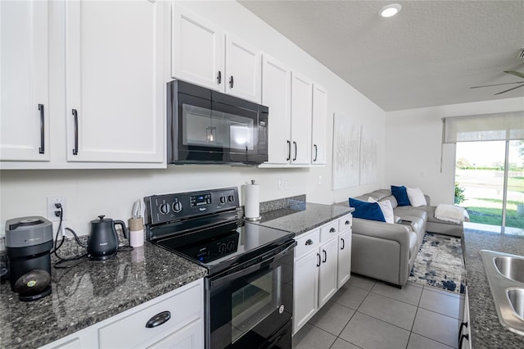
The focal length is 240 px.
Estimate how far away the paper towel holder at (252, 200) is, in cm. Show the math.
Opposite edges: (252, 179), (253, 221)
Physical span ~ 34.7 cm
Apparent span = sqrt((253 - 252)**2 + (221 - 179)**2) = 42 px
Depth = focal length * physical span / apparent span = 240 * 34.7 / 42 = 198.3 cm
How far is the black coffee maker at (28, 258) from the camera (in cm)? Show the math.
Opposite edges: (30, 216), (30, 300)
Physical span ~ 29.8 cm
Apparent span = 300 - 216 = 84 px
Depth = focal length * physical span / apparent span = 240 * 29.8 / 84 = 85.1 cm
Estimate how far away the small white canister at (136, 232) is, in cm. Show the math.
Opposite edges: (135, 217), (137, 247)
Physical span ~ 16.6 cm
Apparent span = sqrt((137 - 135)**2 + (247 - 217)**2) = 30 px
Depth = focal length * physical span / apparent span = 240 * 16.6 / 30 = 132.8 cm
